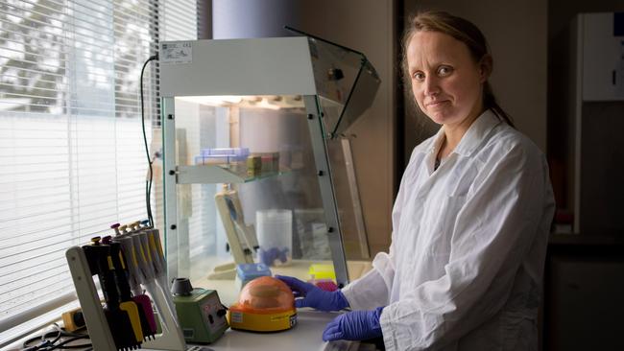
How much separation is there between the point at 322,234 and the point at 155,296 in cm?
84

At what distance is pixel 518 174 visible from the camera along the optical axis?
146 centimetres

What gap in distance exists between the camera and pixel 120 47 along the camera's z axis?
7.39 feet

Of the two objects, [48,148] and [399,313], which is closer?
[399,313]

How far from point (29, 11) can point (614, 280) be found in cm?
336

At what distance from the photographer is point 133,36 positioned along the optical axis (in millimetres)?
2346

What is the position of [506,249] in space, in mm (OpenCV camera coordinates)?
(486, 186, 1442)

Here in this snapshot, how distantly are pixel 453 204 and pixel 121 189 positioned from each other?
1.34 meters

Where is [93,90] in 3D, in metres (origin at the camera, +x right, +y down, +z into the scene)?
(-0.78, -0.30, 2.07)

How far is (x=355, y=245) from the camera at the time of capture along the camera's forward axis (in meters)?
2.71

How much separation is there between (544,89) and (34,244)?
3101mm

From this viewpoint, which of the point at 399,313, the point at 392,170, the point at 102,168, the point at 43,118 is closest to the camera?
the point at 399,313

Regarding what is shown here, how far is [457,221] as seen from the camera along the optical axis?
1486 millimetres

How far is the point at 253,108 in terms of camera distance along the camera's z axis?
2.09m

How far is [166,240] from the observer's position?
192 cm

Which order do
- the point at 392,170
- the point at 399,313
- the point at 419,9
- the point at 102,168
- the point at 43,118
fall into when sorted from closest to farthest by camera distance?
the point at 399,313
the point at 43,118
the point at 102,168
the point at 392,170
the point at 419,9

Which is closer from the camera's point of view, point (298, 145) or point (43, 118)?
point (43, 118)

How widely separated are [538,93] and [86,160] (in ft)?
9.24

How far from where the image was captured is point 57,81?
6.08 ft

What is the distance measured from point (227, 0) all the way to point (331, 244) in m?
1.50

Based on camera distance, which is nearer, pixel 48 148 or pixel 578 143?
pixel 48 148

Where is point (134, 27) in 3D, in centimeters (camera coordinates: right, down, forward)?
(-72, -60, 235)

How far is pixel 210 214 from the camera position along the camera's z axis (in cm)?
226
